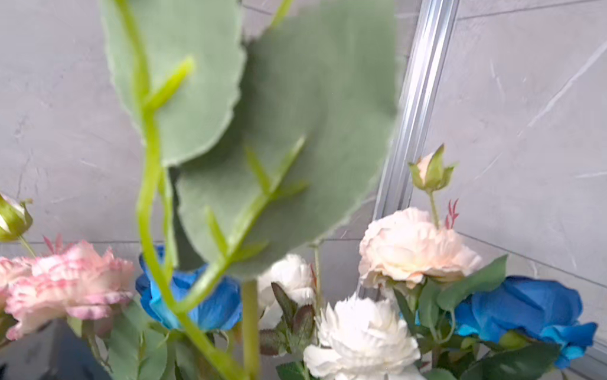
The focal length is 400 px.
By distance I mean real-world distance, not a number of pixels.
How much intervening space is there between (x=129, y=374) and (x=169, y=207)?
0.643 feet

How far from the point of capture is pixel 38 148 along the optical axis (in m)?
0.36

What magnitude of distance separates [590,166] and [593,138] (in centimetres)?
2.6

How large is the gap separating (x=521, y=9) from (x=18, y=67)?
21.25 inches

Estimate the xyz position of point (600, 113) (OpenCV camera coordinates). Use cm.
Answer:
(29.0, -6.7, 44.0)

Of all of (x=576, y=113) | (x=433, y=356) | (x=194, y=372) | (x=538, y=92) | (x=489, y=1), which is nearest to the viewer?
(x=194, y=372)

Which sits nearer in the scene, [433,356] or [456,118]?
[433,356]

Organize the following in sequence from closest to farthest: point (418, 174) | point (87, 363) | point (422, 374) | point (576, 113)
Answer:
point (87, 363)
point (422, 374)
point (418, 174)
point (576, 113)

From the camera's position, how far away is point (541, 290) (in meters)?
0.25

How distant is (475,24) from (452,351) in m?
0.43

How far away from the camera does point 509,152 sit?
0.51m

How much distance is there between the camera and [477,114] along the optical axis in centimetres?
54.8

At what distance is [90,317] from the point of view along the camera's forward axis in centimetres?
19.9

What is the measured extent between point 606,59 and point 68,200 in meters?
0.55

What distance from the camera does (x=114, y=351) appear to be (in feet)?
0.71

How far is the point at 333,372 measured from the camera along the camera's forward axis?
23.4cm

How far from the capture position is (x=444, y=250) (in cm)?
26.7

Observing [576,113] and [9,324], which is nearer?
[9,324]

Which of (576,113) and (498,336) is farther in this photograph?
(576,113)

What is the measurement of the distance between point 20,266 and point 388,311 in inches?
9.87

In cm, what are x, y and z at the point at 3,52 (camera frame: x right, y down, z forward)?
(-26.6, -11.3, 33.8)

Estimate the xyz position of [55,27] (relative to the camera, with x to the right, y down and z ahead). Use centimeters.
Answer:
(-22.9, -13.8, 35.8)

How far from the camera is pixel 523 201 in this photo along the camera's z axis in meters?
0.49
